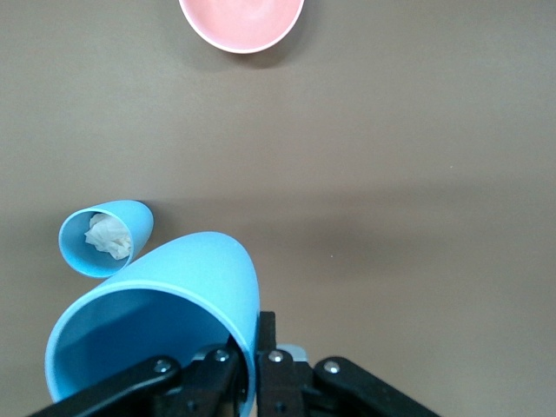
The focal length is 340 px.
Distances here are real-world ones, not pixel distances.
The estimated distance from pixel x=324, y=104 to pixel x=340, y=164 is 8.1 cm.
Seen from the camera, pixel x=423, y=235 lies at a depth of 47.6 cm.
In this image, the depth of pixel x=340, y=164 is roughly 45.0 cm.
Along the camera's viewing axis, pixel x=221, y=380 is 10.3 cm out.
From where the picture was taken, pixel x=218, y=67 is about 41.7 cm away.
